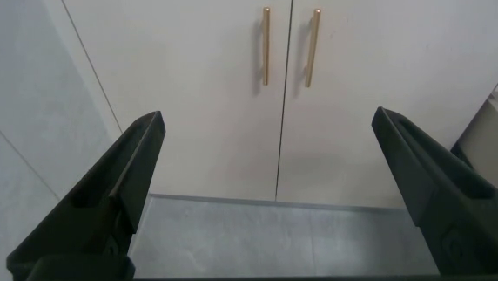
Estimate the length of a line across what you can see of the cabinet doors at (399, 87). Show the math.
Real span ≈ 38.2 cm
Edges: (287, 84), (491, 90)
Apparent span = √((491 − 287)² + (90 − 84)²) = 204 px
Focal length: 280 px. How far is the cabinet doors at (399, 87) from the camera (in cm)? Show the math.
Depth = focal length × real span ÷ apparent span = 280 × 38.2 ÷ 204 = 52.4 cm
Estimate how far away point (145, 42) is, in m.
0.513
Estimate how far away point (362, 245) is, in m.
0.854
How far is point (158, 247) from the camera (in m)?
0.869
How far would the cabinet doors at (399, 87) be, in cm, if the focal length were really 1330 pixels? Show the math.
Depth = focal length × real span ÷ apparent span = 1330 × 38.2 ÷ 204 = 249.0 cm
